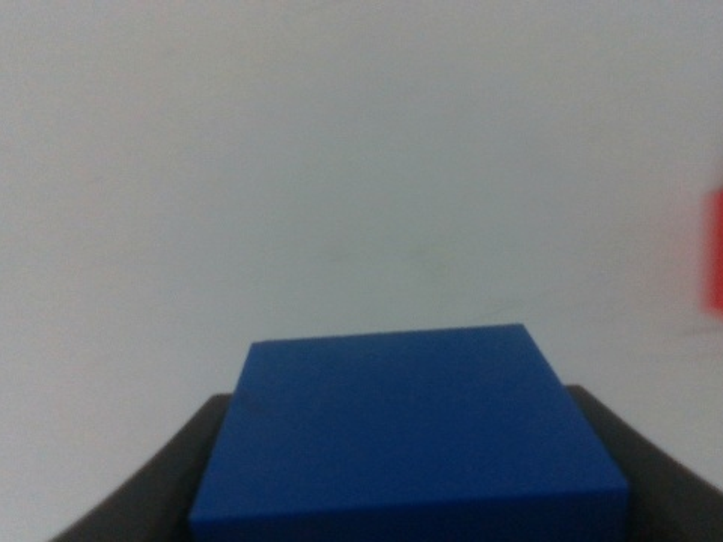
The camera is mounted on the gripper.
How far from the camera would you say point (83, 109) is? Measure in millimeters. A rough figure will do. approximately 266 millimeters
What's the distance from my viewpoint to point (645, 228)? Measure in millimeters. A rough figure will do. approximately 281 millimeters
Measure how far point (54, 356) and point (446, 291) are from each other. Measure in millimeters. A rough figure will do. approximately 161 millimeters
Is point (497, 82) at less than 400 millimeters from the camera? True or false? true
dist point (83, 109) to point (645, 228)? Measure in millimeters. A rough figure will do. approximately 229 millimeters
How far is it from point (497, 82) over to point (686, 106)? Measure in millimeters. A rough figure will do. approximately 78 millimeters
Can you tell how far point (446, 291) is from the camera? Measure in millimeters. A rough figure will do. approximately 283 millimeters
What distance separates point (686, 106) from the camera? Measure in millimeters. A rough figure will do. approximately 274 millimeters
